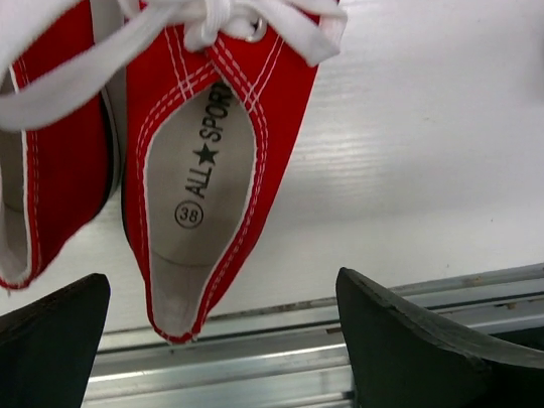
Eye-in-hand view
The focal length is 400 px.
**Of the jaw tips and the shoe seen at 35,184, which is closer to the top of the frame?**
The shoe seen at 35,184

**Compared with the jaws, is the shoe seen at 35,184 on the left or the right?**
Left!

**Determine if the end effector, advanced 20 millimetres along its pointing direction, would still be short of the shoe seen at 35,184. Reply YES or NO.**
NO

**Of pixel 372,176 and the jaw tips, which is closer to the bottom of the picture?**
The jaw tips

